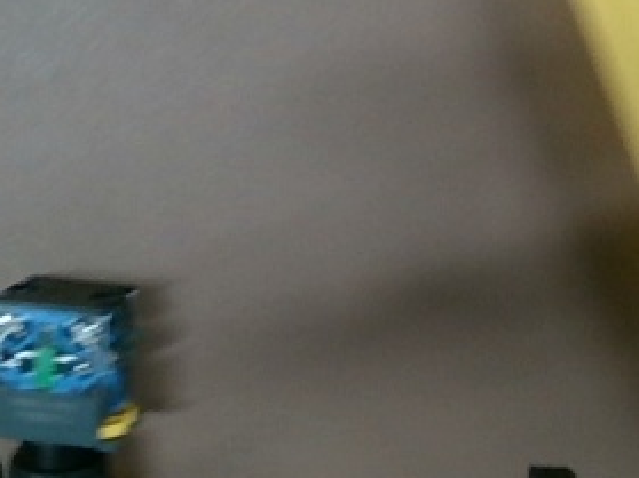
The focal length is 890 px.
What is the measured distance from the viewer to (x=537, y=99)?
242 millimetres

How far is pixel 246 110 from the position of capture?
0.823ft

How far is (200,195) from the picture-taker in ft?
0.85

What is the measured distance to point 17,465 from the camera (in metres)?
0.27

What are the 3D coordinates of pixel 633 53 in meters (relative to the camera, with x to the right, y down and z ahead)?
(0.076, -0.045, 0.209)

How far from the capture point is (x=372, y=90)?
246mm

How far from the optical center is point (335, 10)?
0.24 m

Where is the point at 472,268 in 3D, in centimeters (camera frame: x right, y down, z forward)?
(4.4, 0.8, 25.6)

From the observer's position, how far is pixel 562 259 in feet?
0.83

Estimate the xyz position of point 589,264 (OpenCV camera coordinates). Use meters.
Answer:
(0.077, 0.007, 0.252)

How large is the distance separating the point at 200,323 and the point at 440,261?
0.242ft

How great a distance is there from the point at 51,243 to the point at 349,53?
0.344 feet

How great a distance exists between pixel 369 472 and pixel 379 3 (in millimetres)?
139

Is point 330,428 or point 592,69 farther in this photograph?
point 330,428

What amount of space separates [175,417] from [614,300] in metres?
0.14

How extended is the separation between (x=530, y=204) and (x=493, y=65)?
0.134 feet

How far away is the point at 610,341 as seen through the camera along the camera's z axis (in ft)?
0.84

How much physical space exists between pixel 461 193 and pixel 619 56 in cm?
6.1

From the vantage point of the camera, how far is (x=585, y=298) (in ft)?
0.83

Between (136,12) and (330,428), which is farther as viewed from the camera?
(330,428)

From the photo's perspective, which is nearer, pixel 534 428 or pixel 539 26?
pixel 539 26
